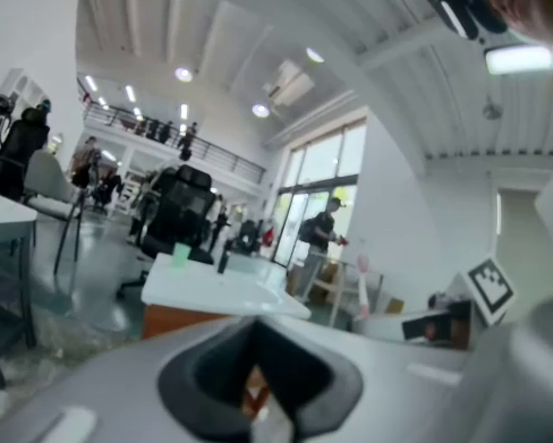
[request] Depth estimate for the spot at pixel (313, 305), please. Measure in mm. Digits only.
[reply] 2322
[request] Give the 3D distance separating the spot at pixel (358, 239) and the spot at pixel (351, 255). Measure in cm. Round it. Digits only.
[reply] 31
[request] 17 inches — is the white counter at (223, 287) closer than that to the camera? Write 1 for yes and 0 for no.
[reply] 0
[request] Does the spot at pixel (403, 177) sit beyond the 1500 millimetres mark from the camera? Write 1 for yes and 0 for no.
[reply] 1
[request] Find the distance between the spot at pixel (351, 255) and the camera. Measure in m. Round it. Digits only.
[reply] 3.00
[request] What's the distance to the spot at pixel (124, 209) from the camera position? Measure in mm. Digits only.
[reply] 4230
